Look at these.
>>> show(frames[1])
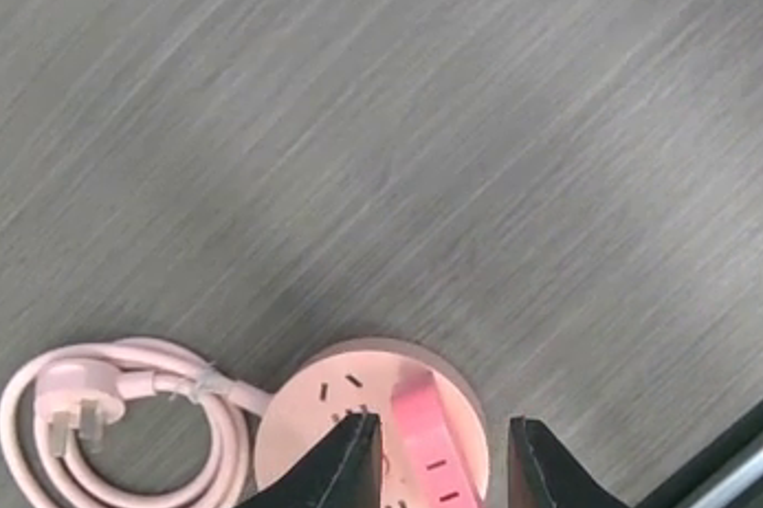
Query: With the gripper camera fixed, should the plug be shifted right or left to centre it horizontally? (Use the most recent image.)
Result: Right.
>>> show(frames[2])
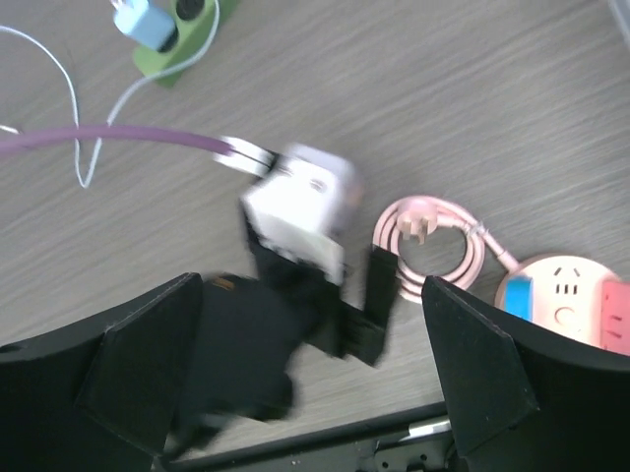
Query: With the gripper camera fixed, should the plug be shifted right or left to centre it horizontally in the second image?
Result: Left.
